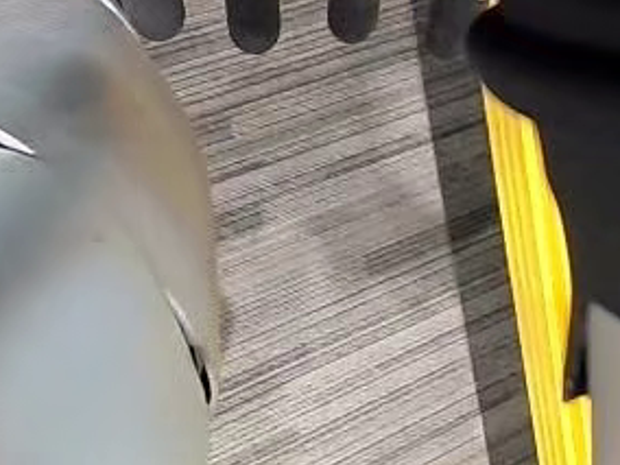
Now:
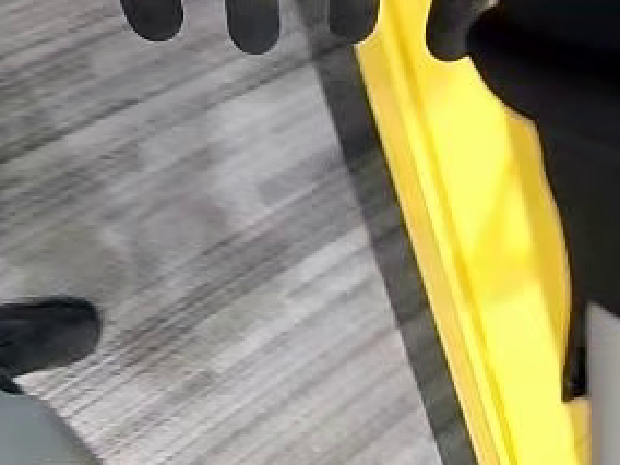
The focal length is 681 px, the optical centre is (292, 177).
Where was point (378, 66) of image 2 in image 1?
[515, 170]
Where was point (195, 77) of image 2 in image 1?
[323, 147]
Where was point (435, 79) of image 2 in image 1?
hidden
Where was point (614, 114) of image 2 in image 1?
on the gripper
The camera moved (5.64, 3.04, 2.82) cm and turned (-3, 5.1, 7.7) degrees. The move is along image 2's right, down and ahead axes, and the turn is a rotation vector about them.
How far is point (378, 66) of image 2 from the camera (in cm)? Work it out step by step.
Same point in image 1: (515, 170)
Lens distortion: small
Without the rotation = (515, 170) rotated by (3, -5.1, -7.7) degrees = (445, 110)
Shift in x = 445 - 378 = 67 px
Pixels from centre = 445 - 292 = 153 px
Depth = (focal length * move right - pixels from centre * move ahead) / shift = (681 * 5.64 - 153 * 2.82) / 67 = (3840.84 - 431.46) / 67 = 3409.38 / 67 = 50.9 cm
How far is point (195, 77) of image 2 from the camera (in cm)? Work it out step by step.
Same point in image 1: (323, 147)
Lens distortion: small
Without the rotation = (323, 147) rotated by (3, -5.1, -7.7) degrees = (256, 111)
Shift in x = 256 - 195 = 61 px
Pixels from centre = 256 - 292 = -36 px
Depth = (focal length * move right - pixels from centre * move ahead) / shift = (681 * 5.64 - (-36) * 2.82) / 61 = (3840.84 - (-101.52)) / 61 = 3942.36 / 61 = 64.6 cm
